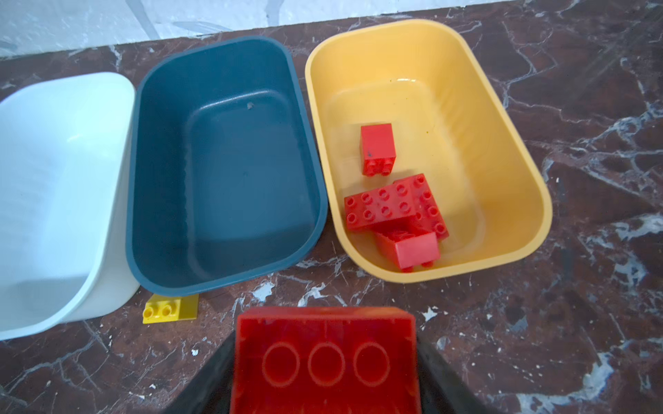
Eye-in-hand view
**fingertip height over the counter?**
132 mm.

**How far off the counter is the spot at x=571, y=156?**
0 mm.

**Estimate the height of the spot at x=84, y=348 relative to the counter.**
0 mm.

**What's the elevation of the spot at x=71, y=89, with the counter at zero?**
58 mm.

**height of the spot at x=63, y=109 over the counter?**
39 mm.

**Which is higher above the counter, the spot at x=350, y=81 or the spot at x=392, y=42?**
The spot at x=392, y=42.

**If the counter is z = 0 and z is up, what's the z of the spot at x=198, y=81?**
38 mm.

